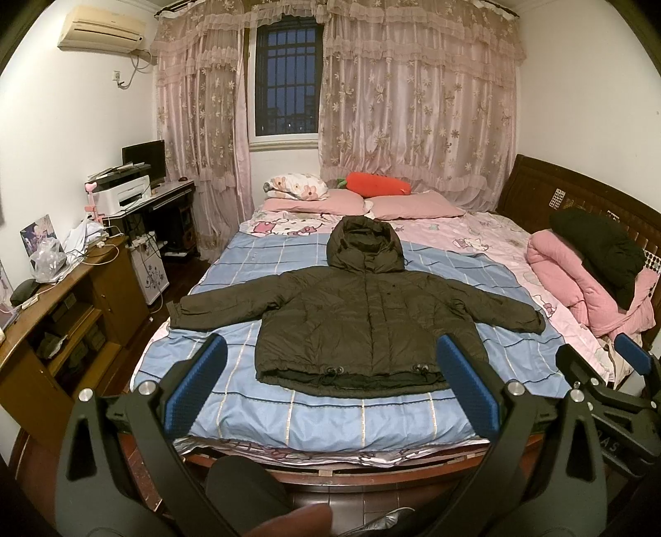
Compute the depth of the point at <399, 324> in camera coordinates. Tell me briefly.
The depth is 27 inches.
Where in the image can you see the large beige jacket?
There isn't a large beige jacket in this view.
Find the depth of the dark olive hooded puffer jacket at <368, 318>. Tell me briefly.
Roughly 29 inches.
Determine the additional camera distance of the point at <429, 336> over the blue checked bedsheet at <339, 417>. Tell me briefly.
Around 7 inches deeper.
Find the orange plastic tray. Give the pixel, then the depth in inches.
I'd need a view that shows the orange plastic tray, and this one doesn't.
